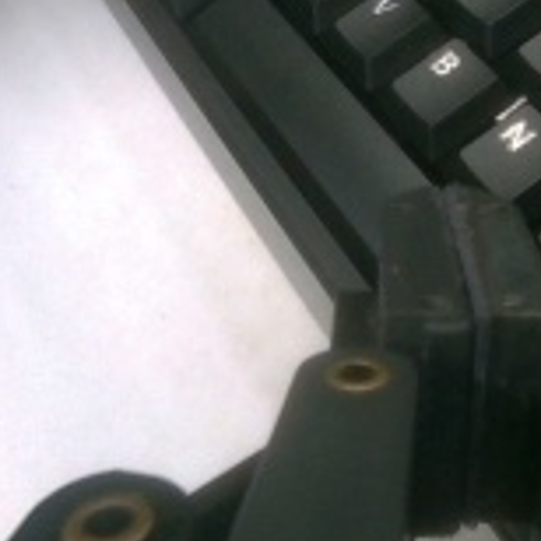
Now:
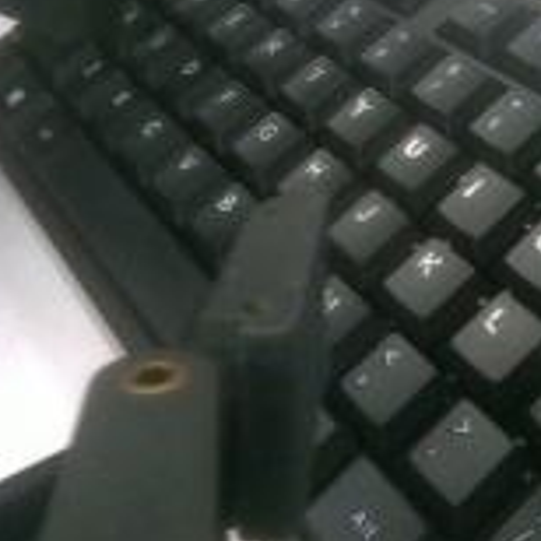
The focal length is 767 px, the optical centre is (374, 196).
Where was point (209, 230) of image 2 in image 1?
[416, 96]
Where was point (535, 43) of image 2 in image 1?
out of view
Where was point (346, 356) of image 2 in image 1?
out of view
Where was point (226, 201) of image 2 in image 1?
[444, 62]
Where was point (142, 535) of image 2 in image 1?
on the gripper
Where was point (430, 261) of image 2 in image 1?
out of view
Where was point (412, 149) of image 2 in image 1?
out of view
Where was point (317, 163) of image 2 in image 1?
out of view
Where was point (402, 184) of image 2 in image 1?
out of view
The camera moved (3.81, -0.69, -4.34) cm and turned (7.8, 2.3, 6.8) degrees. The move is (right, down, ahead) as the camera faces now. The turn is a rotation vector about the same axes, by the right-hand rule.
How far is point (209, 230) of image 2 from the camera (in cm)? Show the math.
In image 1: (416, 96)
Lens distortion: small
Corrected for the turn = (416, 96) rotated by (-7.8, -2.3, -6.8) degrees = (379, 198)
Shift in x = 379 − 209 = 170 px
Pixels from centre = 379 − 374 = 5 px
Depth = (focal length × move right − pixels from centre × move ahead) ÷ shift = (767 × 3.81 − 5 × (-4.34)) ÷ 170 = (2922.27 − (-21.7)) ÷ 170 = 2943.97 ÷ 170 = 17.3 cm
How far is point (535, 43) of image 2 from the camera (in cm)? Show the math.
In image 1: out of view, so can't triangulate
Depth ≈ 17.4 cm
